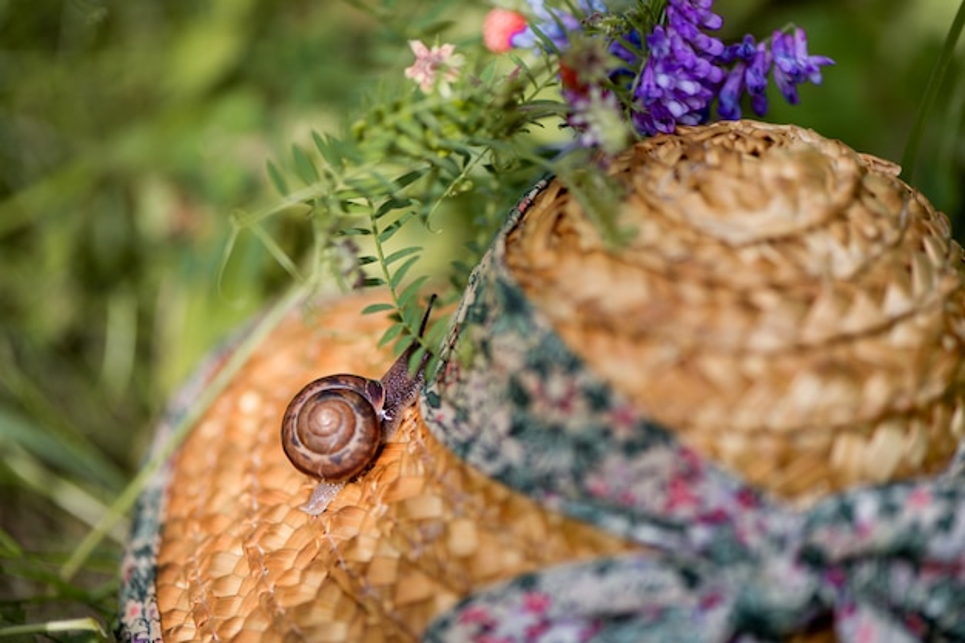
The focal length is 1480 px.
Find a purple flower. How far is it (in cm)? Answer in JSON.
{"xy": [745, 79], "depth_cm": 32.3}
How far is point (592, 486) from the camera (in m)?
0.270
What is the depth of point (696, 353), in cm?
26.3
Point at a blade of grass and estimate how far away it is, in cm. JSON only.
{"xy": [181, 432], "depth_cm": 35.3}
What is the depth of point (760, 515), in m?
0.262
